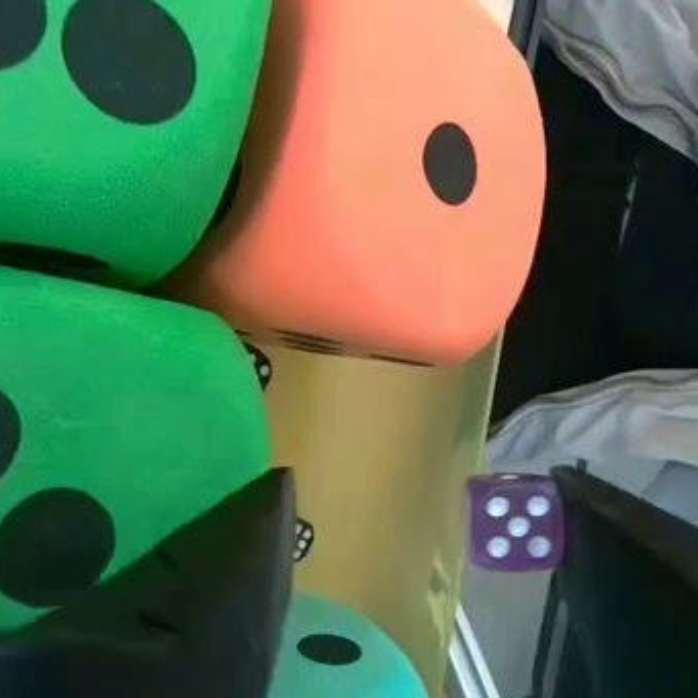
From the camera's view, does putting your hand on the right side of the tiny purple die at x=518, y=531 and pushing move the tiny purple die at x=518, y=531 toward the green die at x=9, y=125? yes
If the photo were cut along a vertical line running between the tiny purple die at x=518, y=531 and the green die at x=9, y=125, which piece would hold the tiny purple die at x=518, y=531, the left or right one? right
